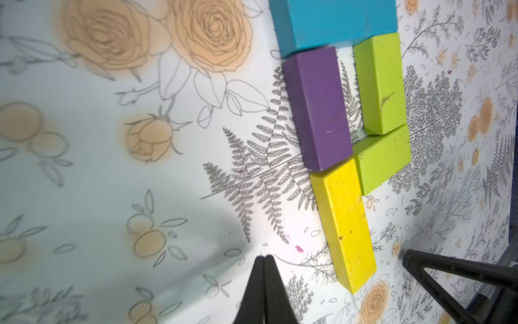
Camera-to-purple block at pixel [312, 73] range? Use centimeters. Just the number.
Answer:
9.6
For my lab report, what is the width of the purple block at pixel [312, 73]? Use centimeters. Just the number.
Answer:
3.1
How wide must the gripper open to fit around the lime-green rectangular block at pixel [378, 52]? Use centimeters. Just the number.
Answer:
3.2
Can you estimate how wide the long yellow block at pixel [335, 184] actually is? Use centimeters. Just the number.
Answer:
3.1
